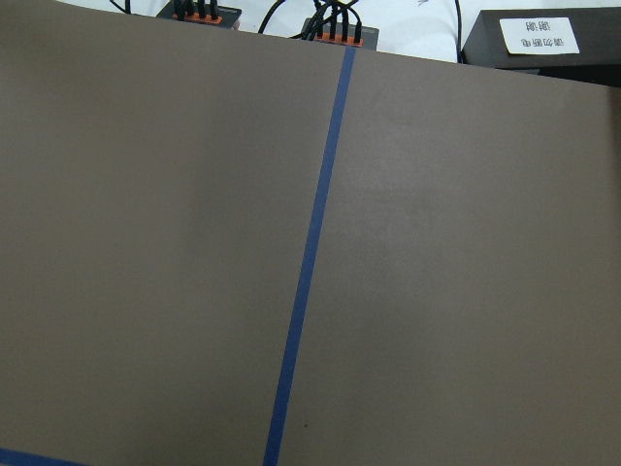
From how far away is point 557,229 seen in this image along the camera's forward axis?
383 millimetres

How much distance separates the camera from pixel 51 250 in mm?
370

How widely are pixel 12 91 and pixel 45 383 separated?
0.889ft

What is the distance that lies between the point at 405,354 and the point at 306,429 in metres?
0.09

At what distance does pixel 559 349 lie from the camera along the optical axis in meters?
0.35

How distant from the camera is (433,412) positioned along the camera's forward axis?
13.17 inches

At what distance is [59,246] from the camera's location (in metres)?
0.37

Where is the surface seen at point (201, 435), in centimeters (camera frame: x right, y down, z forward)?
(-8.0, 14.8, 32.7)

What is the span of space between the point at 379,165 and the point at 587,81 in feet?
0.92

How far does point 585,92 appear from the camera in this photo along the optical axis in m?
0.43

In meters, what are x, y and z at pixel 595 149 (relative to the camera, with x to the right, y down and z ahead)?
(0.259, -0.075, 0.408)

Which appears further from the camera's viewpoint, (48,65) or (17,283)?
(48,65)

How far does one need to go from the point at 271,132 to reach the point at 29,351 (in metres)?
0.26

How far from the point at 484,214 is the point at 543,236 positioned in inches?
2.05

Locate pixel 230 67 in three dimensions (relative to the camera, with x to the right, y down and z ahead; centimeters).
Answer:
(-7.8, -15.7, 43.0)

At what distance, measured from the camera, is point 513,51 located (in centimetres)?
47.9

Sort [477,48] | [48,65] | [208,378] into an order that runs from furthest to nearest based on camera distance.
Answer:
1. [477,48]
2. [48,65]
3. [208,378]

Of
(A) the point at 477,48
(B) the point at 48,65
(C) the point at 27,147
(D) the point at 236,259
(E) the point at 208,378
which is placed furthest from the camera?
(A) the point at 477,48

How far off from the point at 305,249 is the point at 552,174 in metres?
0.23

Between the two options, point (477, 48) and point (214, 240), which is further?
point (477, 48)

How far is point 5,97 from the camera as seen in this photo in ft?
1.36

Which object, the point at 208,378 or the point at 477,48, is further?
the point at 477,48

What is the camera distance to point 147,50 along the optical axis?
435mm
